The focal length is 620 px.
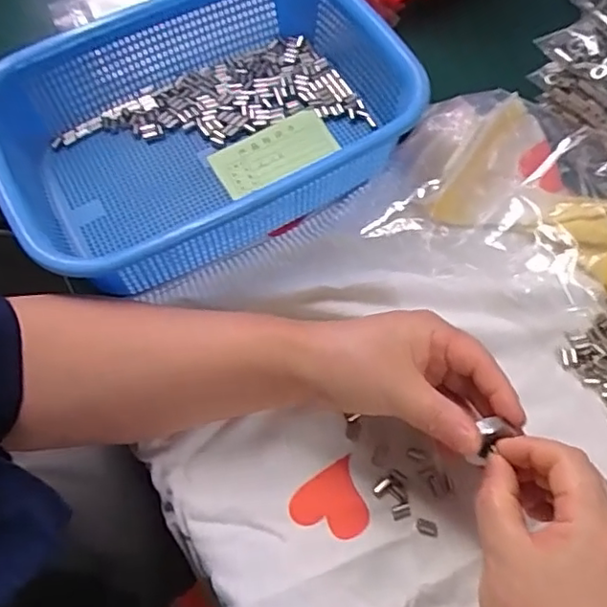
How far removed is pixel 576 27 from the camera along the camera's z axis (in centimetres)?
40.1

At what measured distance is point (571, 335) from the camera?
41.0 cm

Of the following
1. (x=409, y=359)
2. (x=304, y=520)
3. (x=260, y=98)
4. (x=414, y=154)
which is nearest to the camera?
(x=409, y=359)

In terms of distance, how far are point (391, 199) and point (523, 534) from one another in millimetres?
240

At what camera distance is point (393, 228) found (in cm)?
42.6

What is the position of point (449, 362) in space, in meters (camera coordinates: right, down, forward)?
(0.080, 0.032, 0.341)

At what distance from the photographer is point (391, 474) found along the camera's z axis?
377 millimetres

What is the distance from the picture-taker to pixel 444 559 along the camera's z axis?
13.98 inches

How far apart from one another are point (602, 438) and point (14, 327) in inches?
13.87

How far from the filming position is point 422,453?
1.246 feet

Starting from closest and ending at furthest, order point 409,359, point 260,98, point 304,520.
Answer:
point 409,359
point 304,520
point 260,98

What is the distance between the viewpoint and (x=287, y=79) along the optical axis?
0.510 metres

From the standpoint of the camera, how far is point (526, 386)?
0.400 m

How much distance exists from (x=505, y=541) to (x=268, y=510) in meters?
0.143

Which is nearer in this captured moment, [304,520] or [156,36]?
[304,520]

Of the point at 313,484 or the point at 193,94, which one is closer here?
the point at 313,484

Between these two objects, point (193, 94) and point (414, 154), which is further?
point (193, 94)

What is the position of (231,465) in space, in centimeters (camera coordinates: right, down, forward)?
(-4.3, 9.7, 38.2)

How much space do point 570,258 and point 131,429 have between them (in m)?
0.303

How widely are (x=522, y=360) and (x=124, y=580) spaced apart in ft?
1.078

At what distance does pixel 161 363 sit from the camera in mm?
352

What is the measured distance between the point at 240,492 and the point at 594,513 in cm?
19.5

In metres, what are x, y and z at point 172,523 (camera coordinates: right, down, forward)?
(-0.080, 0.134, 0.393)
